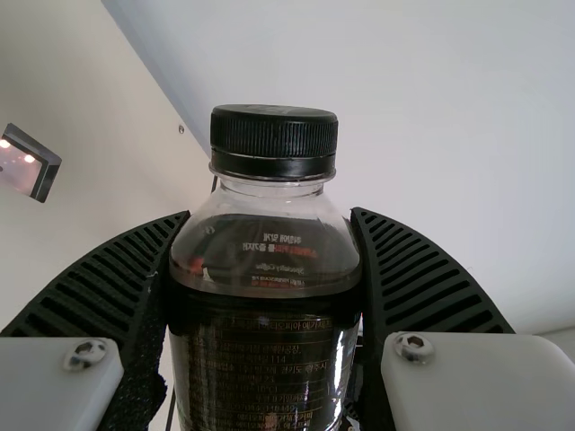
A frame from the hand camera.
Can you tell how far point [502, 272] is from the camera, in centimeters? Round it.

The camera is 127 centimeters from point [502, 272].

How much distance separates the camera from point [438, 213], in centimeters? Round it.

90 centimeters.

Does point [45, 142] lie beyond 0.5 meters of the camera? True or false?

false

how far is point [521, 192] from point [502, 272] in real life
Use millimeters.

I'd say 592 millimeters.

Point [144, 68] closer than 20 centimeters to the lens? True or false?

false

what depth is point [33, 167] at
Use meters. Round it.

That's 0.35 meters.

